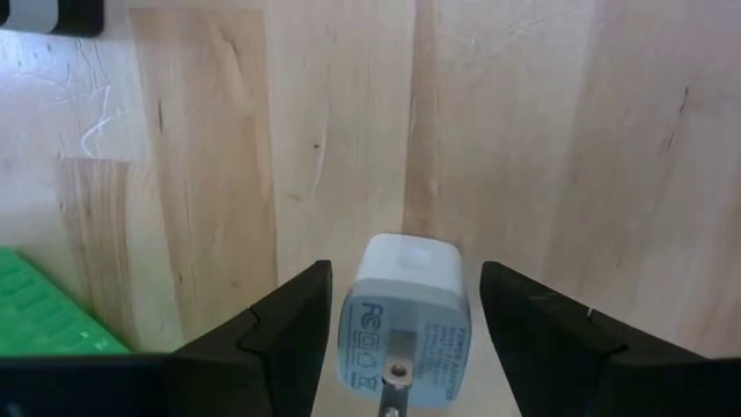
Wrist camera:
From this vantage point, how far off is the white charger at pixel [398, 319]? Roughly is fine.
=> 9 cm.
